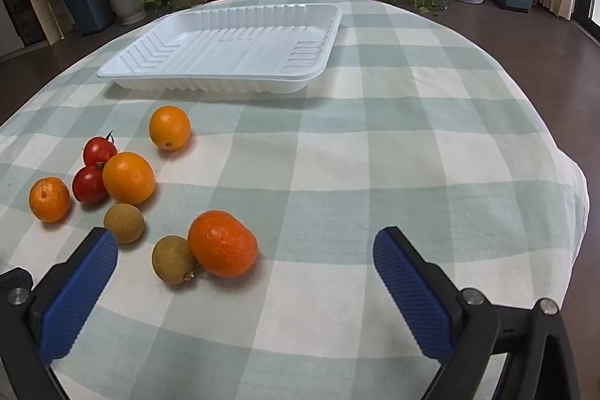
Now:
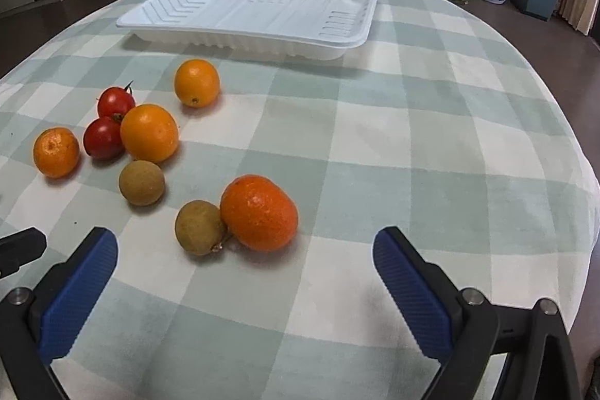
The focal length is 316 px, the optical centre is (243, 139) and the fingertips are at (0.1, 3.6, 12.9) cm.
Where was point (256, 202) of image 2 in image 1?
[214, 235]
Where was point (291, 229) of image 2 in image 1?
[249, 256]
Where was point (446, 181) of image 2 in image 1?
[404, 197]
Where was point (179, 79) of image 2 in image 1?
[153, 126]
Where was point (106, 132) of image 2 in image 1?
[92, 179]
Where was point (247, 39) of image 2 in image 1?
[215, 81]
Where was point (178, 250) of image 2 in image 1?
[157, 281]
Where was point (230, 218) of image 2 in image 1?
[195, 250]
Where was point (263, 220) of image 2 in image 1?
[220, 250]
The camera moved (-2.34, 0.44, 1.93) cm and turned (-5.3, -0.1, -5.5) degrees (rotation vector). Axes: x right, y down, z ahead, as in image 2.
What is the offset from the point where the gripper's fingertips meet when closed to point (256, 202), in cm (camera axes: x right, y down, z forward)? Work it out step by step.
Same point in image 1: (214, 235)
Lens distortion: small
Without the rotation = (214, 235) rotated by (5.3, 0.1, 5.5) degrees = (208, 201)
Disparity in x = 208 - 256 = -48 px
Pixels from centre = 208 - 243 = -35 px
Depth = (focal length × move right - pixels from centre × move ahead) / disparity = (316 × (-2.34) - (-35) × 1.93) / (-48) = (-739.44 - (-67.55)) / (-48) = -671.89 / (-48) = 14.0 cm
Right of the camera = (x - centre x) × depth / focal length = (256 - 243) × 14.0 / 316 = 0.6 cm
Down from the camera = (y - centre y) × depth / focal length = (202 - 139) × 14.0 / 316 = 2.8 cm
Offset = (right, down, depth) - fingertips = (0.6, 2.8, 14.0) - (0.1, 3.6, 12.9) = (0.5, -0.8, 1.1) cm
Is that point where the fingertips would close? maybe
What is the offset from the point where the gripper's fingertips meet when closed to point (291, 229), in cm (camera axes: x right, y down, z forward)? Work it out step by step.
Same point in image 1: (249, 256)
Lens distortion: small
Without the rotation = (249, 256) rotated by (5.3, 0.1, 5.5) degrees = (240, 224)
Disparity in x = 240 - 291 = -51 px
Pixels from centre = 240 - 243 = -3 px
Depth = (focal length × move right - pixels from centre × move ahead) / disparity = (316 × (-2.34) - (-3) × 1.93) / (-51) = (-739.44 - (-5.79)) / (-51) = -733.65 / (-51) = 14.4 cm
Right of the camera ≈ 2.3 cm
Down from the camera ≈ 4.3 cm
Offset = (right, down, depth) - fingertips = (2.3, 4.3, 14.4) - (0.1, 3.6, 12.9) = (2.2, 0.7, 1.5) cm
Is that point where the fingertips would close? maybe
